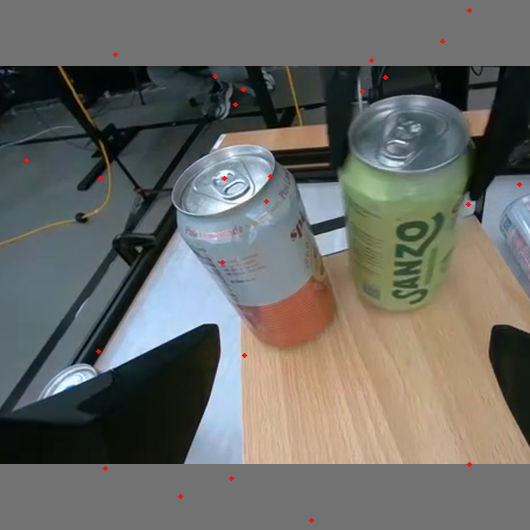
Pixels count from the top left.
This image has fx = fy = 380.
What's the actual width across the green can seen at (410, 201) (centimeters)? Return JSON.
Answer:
{"estimate_cm": 5.9}
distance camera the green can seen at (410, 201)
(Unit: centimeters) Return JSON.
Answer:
{"estimate_cm": 17.6}
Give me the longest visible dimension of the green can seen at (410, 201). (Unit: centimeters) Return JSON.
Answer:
{"estimate_cm": 12.9}
